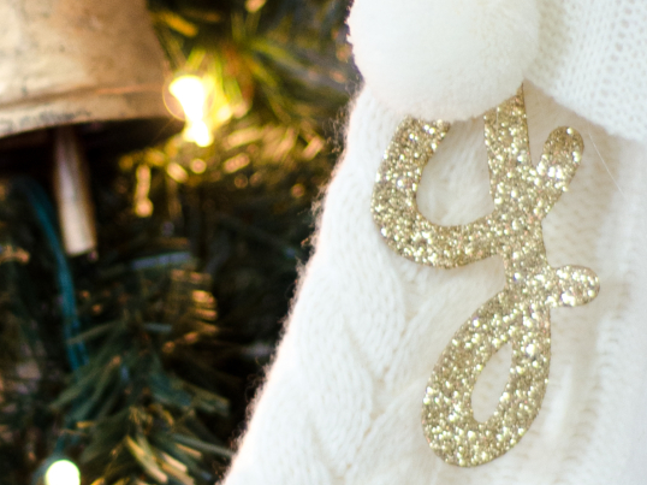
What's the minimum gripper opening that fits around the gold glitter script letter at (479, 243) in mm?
45 mm
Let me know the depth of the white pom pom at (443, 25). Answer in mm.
486 mm
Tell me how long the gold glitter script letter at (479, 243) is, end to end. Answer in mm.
79 mm
